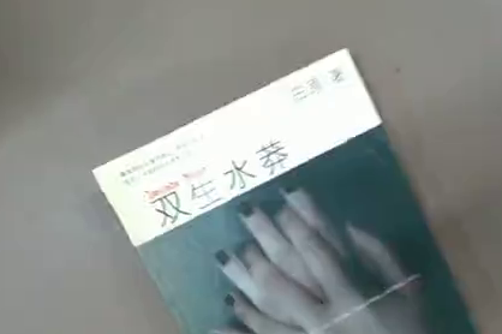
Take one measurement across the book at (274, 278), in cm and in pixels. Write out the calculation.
Physical size ≈ 16.2 cm
Endpoints: (179, 324), (419, 208)
Size in pixels = sqrt((419 - 179)^2 + (324 - 208)^2) = 267 px
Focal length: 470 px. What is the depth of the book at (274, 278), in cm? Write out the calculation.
Distance = focal length * physical size / size in pixels = 470 * 16.2 / 267 = 28.5 cm
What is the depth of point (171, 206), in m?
0.271
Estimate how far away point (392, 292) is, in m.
0.295
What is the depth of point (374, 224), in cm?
29.1
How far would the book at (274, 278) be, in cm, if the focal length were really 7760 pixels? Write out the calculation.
Distance = focal length * physical size / size in pixels = 7760 * 16.2 / 267 = 470.8 cm
